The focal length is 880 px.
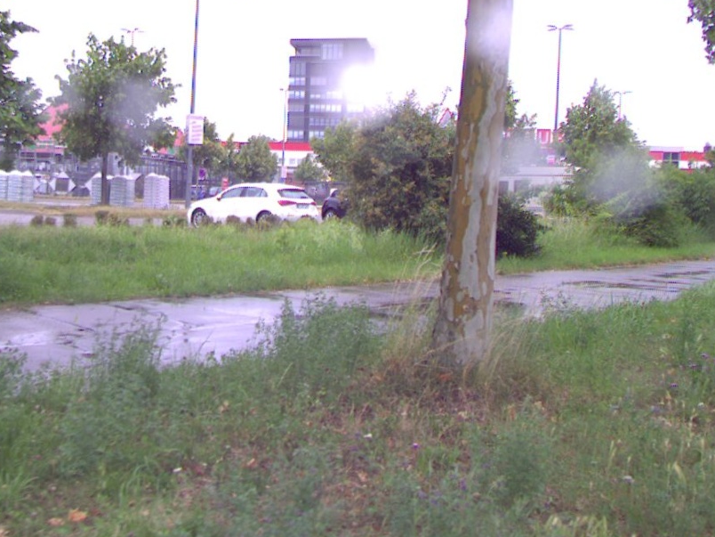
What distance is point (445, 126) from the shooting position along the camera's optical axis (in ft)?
63.9

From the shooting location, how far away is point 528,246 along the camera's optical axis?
1999 cm

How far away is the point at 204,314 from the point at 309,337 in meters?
2.56

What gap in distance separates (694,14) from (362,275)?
30.8 ft

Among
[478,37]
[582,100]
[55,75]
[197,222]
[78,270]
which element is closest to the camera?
[478,37]

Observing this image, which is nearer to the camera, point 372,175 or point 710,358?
point 710,358

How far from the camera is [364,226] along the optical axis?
59.2ft

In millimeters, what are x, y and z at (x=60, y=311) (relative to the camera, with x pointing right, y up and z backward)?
(-3254, -465, -9369)

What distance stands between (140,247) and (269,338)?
8.35 meters

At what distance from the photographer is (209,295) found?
1143 cm

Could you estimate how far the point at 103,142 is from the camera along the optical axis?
35842mm

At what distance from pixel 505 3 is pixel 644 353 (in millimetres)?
3540

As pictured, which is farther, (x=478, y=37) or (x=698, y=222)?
(x=698, y=222)

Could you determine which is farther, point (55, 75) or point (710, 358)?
point (55, 75)

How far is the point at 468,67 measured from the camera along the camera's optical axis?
5533 mm

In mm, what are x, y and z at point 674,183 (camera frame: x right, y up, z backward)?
(8525, 2300, -25822)

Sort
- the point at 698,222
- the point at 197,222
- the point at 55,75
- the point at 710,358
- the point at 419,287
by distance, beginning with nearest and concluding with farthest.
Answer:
the point at 419,287 < the point at 710,358 < the point at 197,222 < the point at 698,222 < the point at 55,75

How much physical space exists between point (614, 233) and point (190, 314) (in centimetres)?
1645

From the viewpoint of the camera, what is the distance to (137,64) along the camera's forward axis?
1388 inches

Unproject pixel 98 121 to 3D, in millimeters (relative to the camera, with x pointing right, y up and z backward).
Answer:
(-10775, 5838, -35343)

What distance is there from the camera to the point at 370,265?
15.4m

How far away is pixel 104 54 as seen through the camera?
36097 millimetres

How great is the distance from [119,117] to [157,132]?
6.19ft
